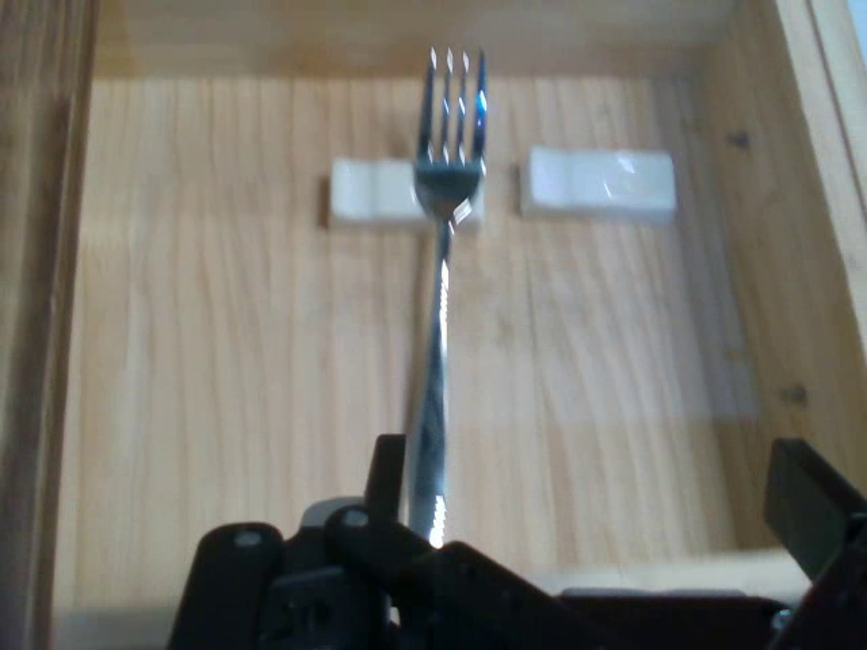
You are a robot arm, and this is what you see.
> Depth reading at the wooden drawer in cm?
approx. 37.0 cm
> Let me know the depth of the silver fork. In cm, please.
approx. 38.6 cm
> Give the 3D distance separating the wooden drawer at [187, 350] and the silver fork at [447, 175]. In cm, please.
approx. 14.4 cm
